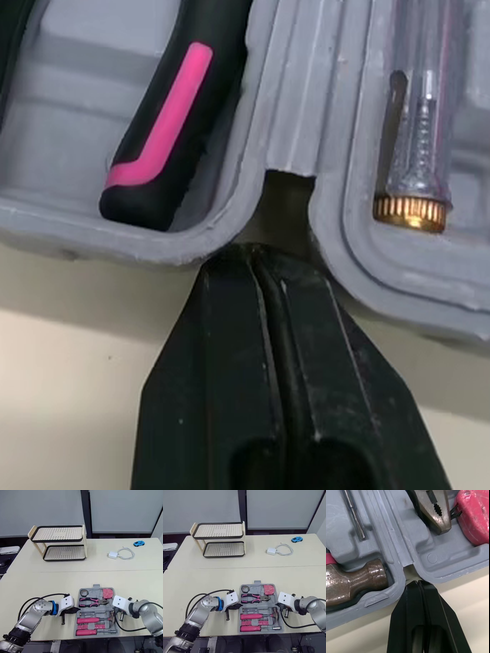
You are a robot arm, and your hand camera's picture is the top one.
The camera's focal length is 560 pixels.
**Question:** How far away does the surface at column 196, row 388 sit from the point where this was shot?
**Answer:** 6.3 cm

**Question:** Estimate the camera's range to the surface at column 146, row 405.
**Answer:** 6.2 cm

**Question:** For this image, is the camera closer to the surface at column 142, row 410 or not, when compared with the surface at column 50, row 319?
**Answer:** yes

